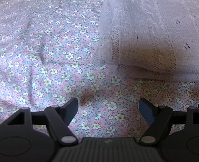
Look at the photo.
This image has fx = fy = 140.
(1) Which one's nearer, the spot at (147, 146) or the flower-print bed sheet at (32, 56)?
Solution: The spot at (147, 146).
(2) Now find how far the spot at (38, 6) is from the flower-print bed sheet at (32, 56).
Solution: 0.185 m.
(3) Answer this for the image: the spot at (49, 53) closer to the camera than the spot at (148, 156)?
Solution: No.
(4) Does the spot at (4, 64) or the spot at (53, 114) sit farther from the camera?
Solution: The spot at (4, 64).
